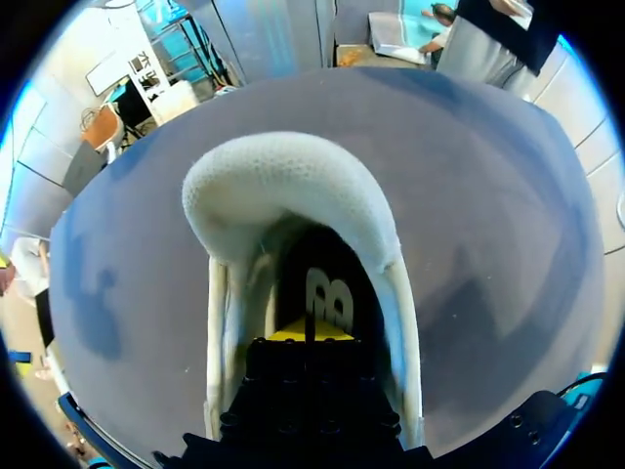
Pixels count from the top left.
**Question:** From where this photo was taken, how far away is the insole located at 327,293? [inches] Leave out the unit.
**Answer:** 4.1

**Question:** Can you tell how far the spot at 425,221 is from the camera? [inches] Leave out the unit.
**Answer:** 5.7

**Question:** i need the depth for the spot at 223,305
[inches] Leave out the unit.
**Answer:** 2.4

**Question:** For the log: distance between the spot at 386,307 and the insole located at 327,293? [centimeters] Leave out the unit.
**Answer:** 5.1

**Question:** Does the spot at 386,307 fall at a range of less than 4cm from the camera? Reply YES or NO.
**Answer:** NO.

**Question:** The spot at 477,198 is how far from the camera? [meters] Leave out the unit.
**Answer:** 0.144

